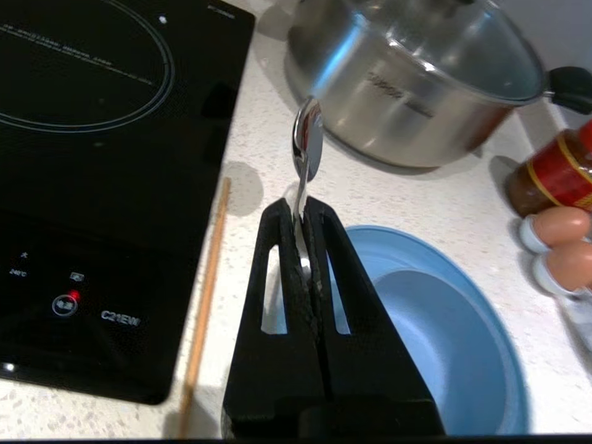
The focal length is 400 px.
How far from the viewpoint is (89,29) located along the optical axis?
37.0 cm

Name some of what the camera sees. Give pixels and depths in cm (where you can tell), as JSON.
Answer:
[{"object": "tabletop", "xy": [446, 197], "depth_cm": 44.5}, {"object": "jar", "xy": [576, 166], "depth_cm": 43.3}, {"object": "blue bowl", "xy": [427, 333], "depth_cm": 30.8}, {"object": "plate", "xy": [489, 345], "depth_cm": 27.9}, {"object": "silver spoon", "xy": [307, 138]}]

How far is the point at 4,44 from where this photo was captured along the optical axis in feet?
1.053

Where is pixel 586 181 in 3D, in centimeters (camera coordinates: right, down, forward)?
(29.7, -4.1, 43.0)

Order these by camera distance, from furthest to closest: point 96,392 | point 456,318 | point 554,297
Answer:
1. point 554,297
2. point 456,318
3. point 96,392

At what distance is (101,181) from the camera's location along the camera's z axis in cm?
28.4

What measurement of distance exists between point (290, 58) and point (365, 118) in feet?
0.365

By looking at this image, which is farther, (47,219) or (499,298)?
(499,298)

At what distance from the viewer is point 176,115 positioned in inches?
13.80

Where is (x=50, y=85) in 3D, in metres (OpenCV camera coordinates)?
(-0.202, -0.113, 0.315)

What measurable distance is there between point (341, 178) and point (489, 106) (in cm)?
14.2

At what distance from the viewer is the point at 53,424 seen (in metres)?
0.202

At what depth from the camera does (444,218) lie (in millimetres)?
424

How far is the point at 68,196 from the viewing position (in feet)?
0.879

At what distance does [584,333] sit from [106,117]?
479mm

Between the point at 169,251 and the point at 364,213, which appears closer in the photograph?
the point at 169,251

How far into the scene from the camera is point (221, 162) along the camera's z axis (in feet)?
1.121

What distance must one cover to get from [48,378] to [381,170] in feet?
1.153
